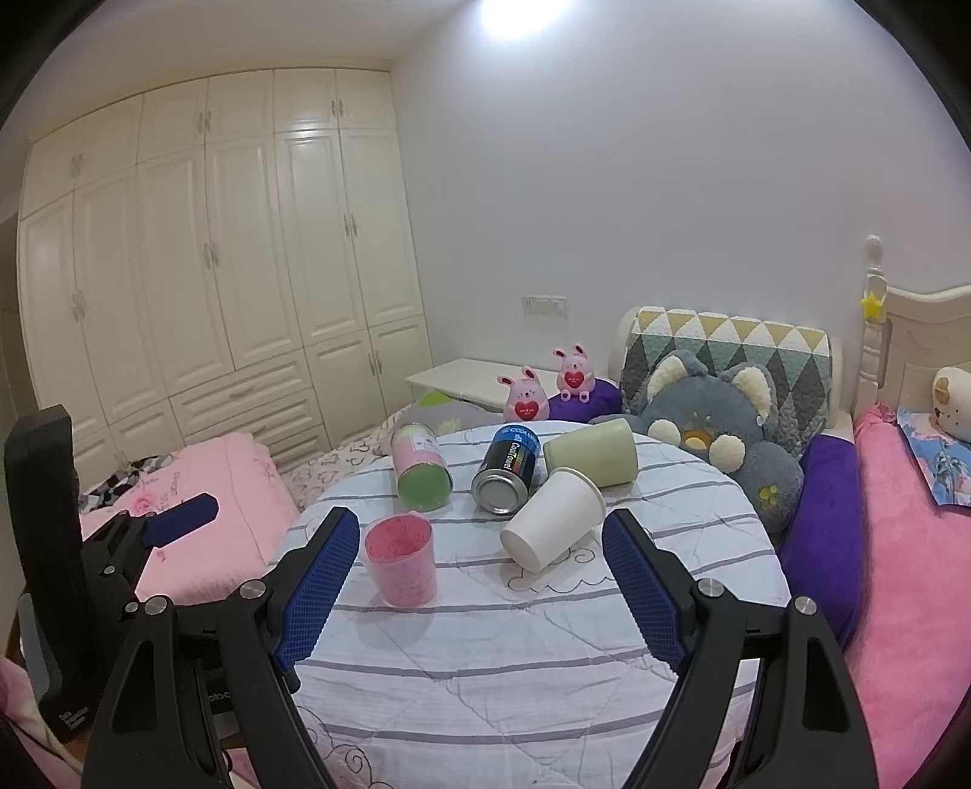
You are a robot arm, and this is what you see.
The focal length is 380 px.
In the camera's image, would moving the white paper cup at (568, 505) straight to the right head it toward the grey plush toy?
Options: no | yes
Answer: yes
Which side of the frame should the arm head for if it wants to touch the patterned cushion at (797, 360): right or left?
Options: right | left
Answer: right
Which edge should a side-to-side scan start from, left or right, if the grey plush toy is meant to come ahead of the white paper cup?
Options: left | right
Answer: right
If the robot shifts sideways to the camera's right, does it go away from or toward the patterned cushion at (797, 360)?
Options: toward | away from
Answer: toward
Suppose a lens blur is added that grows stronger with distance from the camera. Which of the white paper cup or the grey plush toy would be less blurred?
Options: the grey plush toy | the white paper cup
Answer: the white paper cup
